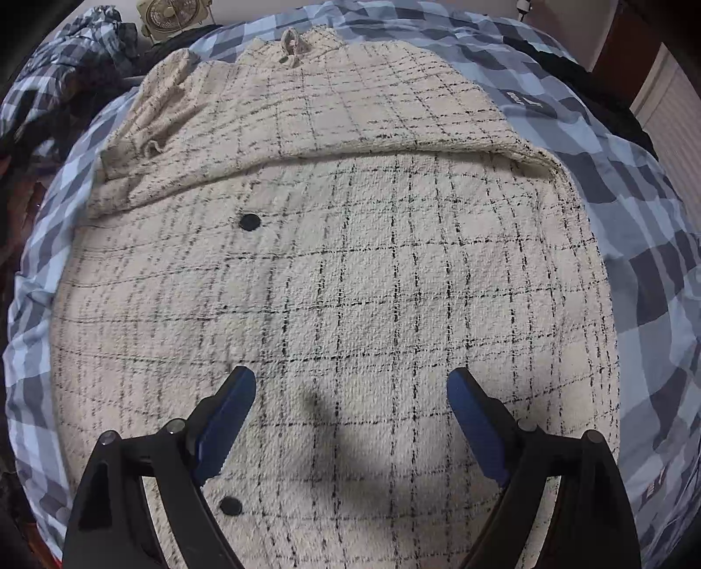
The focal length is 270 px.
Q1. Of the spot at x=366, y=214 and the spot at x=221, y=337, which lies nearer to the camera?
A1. spot at x=221, y=337

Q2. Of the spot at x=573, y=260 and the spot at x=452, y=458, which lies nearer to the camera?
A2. spot at x=452, y=458

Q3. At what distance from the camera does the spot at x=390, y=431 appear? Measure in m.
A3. 0.139

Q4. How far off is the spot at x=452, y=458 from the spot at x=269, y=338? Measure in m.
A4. 0.133

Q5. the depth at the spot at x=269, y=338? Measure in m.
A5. 0.154

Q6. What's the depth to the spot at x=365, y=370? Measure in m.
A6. 0.150

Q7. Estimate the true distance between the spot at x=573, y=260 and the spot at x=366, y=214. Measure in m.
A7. 0.171

